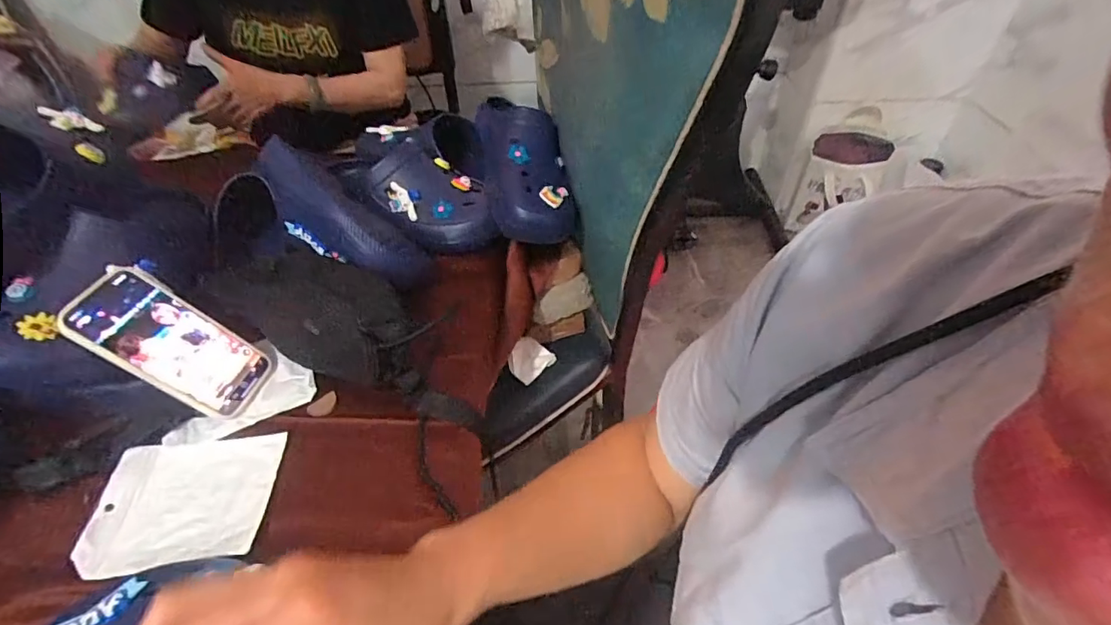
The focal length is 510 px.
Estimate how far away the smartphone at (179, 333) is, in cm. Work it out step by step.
Edge pixels: (83, 291), (253, 399)
Real size parallel to the image plane ≈ 19.9 cm
Size in the image = sqrt((253 - 83)^2 + (399 - 291)^2) = 201 px
Depth = focal length * real size / size in the image = 510 * 19.9 / 201 = 50.5 cm
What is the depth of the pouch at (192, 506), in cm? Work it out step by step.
Edge pixels: (79, 576), (287, 434)
Real size parallel to the image plane ≈ 22.5 cm
Size in the image = sqrt((287 - 79)^2 + (576 - 434)^2) = 252 px
Depth = focal length * real size / size in the image = 510 * 22.5 / 252 = 45.5 cm
